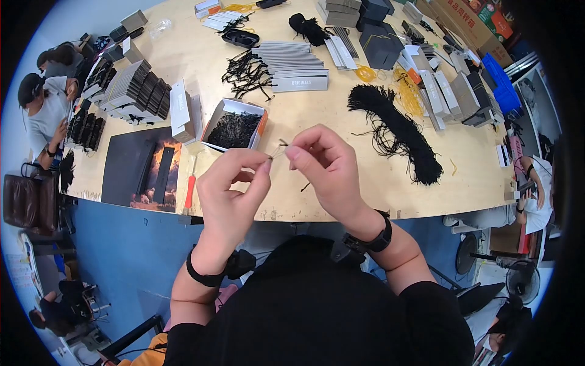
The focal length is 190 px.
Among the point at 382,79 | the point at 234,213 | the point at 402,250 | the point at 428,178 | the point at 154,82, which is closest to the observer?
the point at 234,213

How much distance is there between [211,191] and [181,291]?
210 millimetres

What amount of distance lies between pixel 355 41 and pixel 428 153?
388 millimetres

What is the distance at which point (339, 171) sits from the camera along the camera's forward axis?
0.18 meters

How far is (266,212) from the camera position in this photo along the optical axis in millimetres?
344

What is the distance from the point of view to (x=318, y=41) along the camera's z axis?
39.7 centimetres

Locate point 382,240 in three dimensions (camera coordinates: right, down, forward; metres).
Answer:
(0.144, 0.083, 0.227)

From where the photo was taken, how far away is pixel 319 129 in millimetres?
185

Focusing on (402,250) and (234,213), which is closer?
(234,213)

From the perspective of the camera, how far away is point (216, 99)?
0.38m

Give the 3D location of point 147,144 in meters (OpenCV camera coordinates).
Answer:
(-0.312, -0.088, 0.352)

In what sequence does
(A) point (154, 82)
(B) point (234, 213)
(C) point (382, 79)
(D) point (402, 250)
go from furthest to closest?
(C) point (382, 79) → (A) point (154, 82) → (D) point (402, 250) → (B) point (234, 213)

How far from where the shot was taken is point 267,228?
487mm

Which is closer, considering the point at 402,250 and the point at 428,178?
the point at 402,250

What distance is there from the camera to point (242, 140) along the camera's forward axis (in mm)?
360

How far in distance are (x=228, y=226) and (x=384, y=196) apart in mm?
318

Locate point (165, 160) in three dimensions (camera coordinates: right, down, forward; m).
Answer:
(-0.257, -0.048, 0.361)

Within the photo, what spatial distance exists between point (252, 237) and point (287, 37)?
577 mm

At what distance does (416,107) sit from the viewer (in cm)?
38.0

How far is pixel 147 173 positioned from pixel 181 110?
167mm

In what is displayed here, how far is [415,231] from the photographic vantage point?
110.4 centimetres

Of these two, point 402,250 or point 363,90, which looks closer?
point 402,250

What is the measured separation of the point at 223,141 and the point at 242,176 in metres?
0.16
